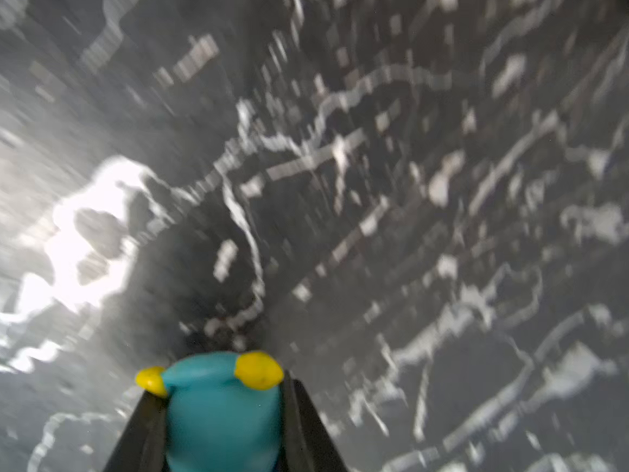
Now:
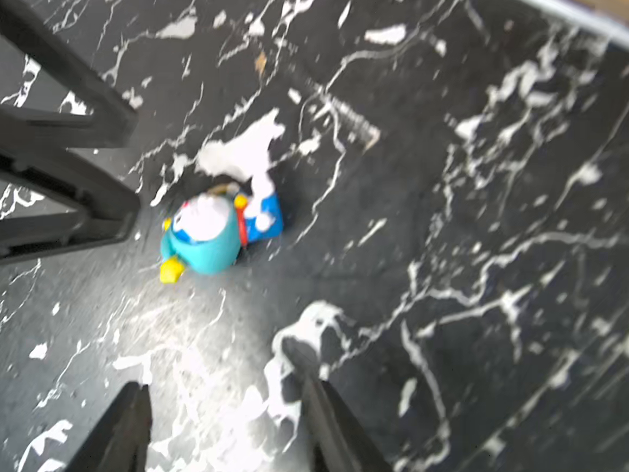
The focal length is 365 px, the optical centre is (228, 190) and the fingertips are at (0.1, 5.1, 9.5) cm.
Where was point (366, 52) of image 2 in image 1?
out of view
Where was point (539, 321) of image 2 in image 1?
[364, 168]
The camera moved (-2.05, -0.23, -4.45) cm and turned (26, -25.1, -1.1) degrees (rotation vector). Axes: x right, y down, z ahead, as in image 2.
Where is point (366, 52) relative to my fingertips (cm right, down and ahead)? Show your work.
Same point in image 1: out of view, so can't triangulate
Depth by eye ≈ 15.2 cm
Right of the camera ≈ 5.8 cm
Down from the camera ≈ -5.4 cm
Offset = (right, down, depth) − fingertips = (5.8, -5.4, 15.2) − (0.1, 5.1, 9.5) = (5.7, -10.5, 5.7) cm
Between the fingers? no
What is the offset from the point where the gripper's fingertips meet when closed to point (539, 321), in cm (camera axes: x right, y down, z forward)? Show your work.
Same point in image 1: (364, 168)
Lens distortion: small
Corrected for the turn = (364, 168) rotated by (-26, 25.1, 1.1) degrees = (631, 375)
Parallax in x = 631 − 539 = 92 px
Pixels from centre = 631 − 228 = 403 px
Depth = (focal length × move right − pixels from centre × move ahead) ÷ parallax = (365 × (-2.05) − 403 × (-4.45)) ÷ 92 = (-748.25 − (-1793.35)) ÷ 92 = 1045.1 ÷ 92 = 11.4 cm
Right of the camera ≈ 9.8 cm
Down from the camera ≈ 3.8 cm
Offset = (right, down, depth) − fingertips = (9.8, 3.8, 11.4) − (0.1, 5.1, 9.5) = (9.7, -1.3, 1.9) cm
Between the fingers? no
